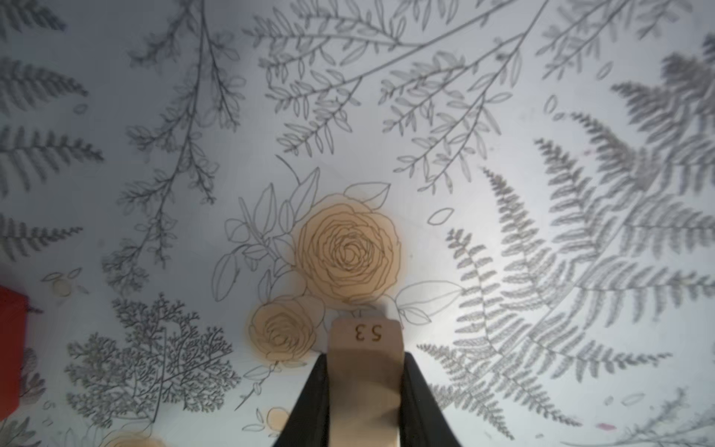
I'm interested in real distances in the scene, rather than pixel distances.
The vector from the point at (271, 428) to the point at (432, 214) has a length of 11.3 centimeters.
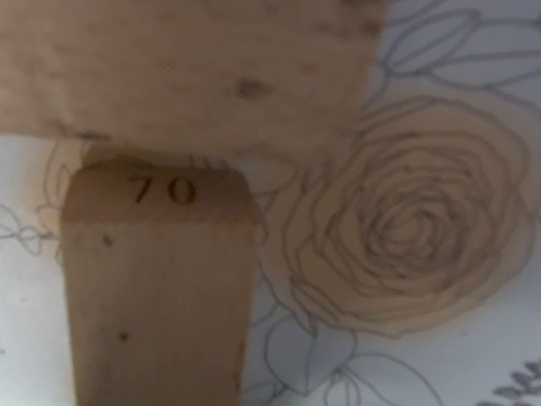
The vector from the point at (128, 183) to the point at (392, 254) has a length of 4.4 centimeters.
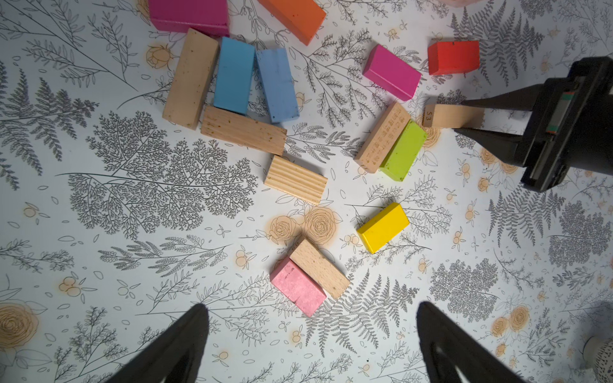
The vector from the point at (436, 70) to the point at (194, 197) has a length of 29.2 centimeters.
